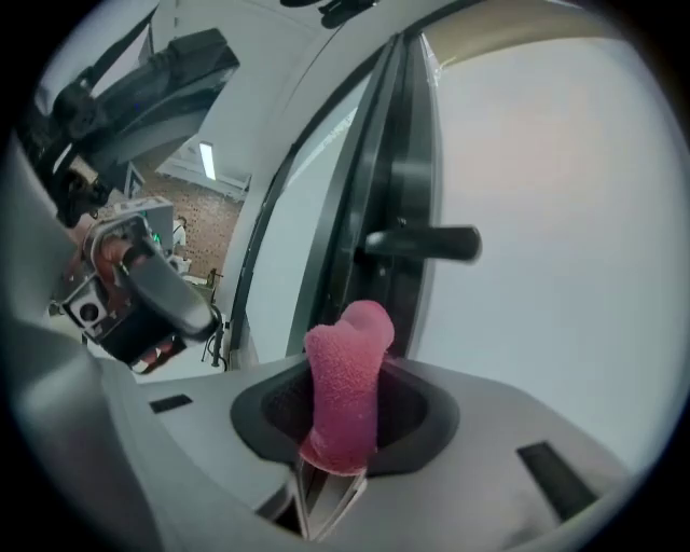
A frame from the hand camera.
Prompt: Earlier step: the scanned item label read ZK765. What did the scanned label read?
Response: ZK765

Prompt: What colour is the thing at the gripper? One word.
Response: Pink

Prompt: The point at x=371, y=160 and the point at x=347, y=382: which one is nearer to the camera?
Response: point at x=347, y=382

Prompt: How far is the point at x=209, y=284 from the point at x=293, y=125, in m? Round it. Digits only.
Response: 2.04

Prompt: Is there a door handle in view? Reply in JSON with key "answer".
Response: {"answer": "yes"}

Prompt: So how far is the point at x=347, y=382 from the point at x=371, y=160, in m? Round it. Digits only.
Response: 0.28

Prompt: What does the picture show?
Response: A fisheye wrist-camera view shows a fuzzy pink object at the gripper, in front of a dark-framed door with a handle, with another robotic gripper and a room at the left.

